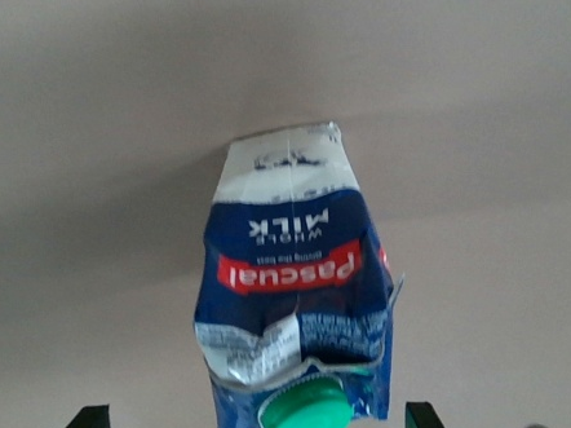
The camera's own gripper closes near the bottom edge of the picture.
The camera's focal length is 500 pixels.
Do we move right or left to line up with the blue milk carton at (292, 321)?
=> right
